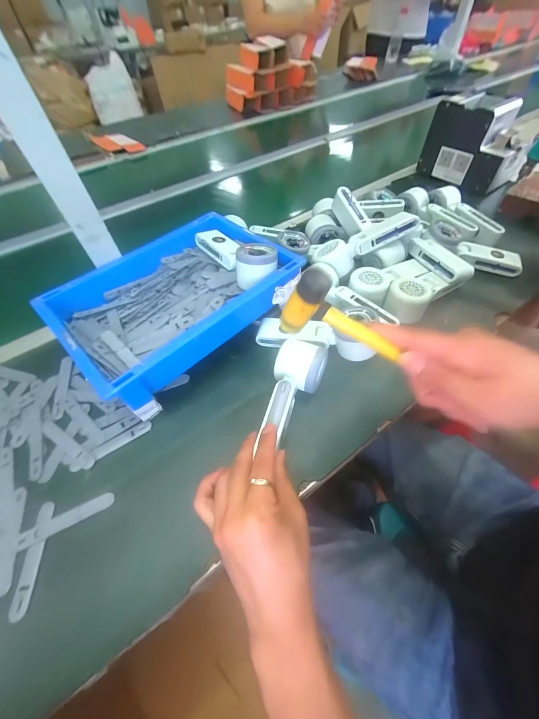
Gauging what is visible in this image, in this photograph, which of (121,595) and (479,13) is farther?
(479,13)

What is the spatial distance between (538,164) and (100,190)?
3.738 ft

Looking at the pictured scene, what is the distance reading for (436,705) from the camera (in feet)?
1.075

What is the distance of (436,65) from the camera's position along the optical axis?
1433 mm

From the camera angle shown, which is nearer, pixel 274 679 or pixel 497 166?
pixel 274 679

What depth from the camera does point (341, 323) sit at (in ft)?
0.772

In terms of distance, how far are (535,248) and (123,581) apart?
2.621 ft

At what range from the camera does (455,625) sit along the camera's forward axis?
34.8cm

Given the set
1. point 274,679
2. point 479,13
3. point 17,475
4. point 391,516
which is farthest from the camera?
point 479,13

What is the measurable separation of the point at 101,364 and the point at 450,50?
7.053 feet

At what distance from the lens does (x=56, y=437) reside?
347 millimetres

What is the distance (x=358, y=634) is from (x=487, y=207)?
0.955 m

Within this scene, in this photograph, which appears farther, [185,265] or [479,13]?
[479,13]

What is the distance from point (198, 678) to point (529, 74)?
9.023 ft

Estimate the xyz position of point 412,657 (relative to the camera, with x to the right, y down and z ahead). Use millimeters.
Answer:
(169, 352, 343)

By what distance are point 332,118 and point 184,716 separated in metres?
1.996

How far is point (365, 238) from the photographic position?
45.0 centimetres

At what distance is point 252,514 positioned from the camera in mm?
230

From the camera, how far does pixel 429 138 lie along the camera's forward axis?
655 mm

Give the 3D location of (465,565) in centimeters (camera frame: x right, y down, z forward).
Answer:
(25.6, 26.8, 37.9)

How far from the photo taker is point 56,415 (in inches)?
14.33

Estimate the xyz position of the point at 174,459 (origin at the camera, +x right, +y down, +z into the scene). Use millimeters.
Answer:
(-108, 114, 331)

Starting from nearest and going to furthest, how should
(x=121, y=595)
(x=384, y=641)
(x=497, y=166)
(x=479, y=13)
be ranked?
(x=121, y=595), (x=384, y=641), (x=497, y=166), (x=479, y=13)
